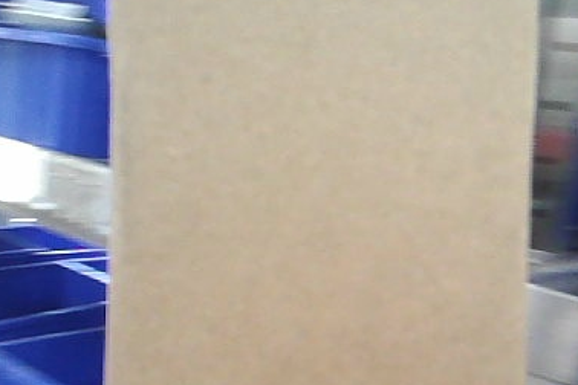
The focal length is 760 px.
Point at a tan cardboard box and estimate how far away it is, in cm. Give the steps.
Pixel: (317, 321)
Edge pixels: (109, 315), (524, 323)
Size in pixels = √((524 - 109)² + (323 - 315)²) = 415 px
Real size ≈ 4.6 cm
Depth = focal length × real size / size in pixels = 760 × 4.6 / 415 = 8.4 cm
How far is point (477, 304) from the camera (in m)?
0.08
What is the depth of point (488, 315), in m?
0.08
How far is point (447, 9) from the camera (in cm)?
8.3
